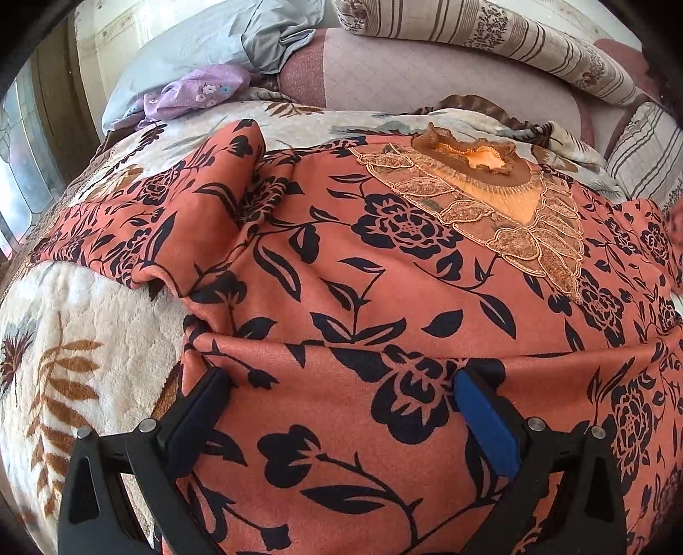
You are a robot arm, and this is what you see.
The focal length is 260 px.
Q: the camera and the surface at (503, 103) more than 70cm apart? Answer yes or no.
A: no
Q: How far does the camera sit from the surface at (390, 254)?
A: roughly 15.6cm
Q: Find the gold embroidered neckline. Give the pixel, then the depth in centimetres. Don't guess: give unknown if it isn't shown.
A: (482, 205), 19.3cm
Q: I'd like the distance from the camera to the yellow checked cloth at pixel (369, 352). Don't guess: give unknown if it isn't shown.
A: unknown
